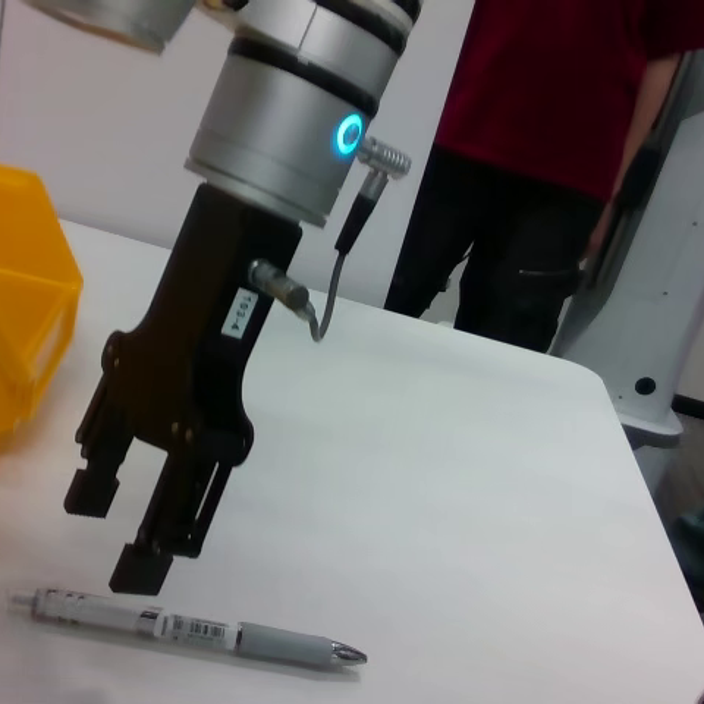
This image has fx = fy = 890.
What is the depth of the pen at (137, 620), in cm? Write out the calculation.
Real span ≈ 15.0 cm
Edge pixels: (10, 598), (367, 661)
Span in the image = √((367 - 10)² + (661 - 598)²) = 363 px
Depth = focal length × real span / span in the image = 890 × 15.0 / 363 = 36.8 cm
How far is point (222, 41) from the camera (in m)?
0.797
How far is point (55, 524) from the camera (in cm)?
42.4
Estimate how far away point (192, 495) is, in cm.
30.6
